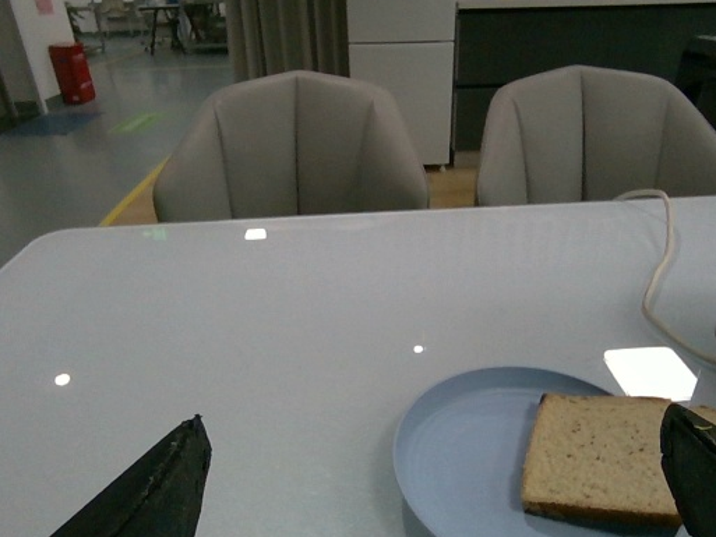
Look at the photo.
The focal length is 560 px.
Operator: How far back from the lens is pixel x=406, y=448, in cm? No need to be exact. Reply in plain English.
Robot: The camera is separated from pixel x=406, y=448 by 42 cm.
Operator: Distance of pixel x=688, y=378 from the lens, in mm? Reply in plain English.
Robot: In camera coordinates, pixel x=688, y=378 has a depth of 487 mm.
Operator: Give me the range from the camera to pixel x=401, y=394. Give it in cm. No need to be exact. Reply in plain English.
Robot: From the lens, pixel x=401, y=394 is about 49 cm away.
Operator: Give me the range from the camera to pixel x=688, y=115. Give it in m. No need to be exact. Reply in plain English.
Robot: The camera sees pixel x=688, y=115 at a depth of 0.99 m.
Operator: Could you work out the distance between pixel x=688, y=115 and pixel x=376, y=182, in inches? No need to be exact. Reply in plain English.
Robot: The direct distance between pixel x=688, y=115 and pixel x=376, y=182 works out to 23 in.
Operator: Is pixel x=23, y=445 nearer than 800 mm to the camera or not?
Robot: Yes.
